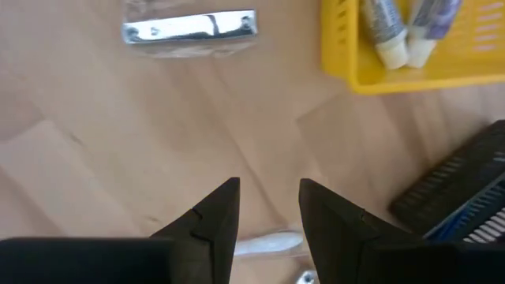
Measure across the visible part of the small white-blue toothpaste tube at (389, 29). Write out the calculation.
Real size ≈ 2.1 cm
Opposite edges: (372, 36), (404, 24)
Apparent size = √((404 − 372)² + (36 − 24)²) = 34 px
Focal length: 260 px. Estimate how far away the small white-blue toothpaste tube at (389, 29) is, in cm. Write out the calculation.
Distance = focal length × real size / apparent size = 260 × 2.1 / 34 = 16.1 cm
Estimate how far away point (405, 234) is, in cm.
6.3
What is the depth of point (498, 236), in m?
0.234
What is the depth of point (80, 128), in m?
0.161
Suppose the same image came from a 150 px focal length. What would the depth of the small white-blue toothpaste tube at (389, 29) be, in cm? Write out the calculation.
Distance = focal length × real size / apparent size = 150 × 2.1 / 34 = 9.3 cm
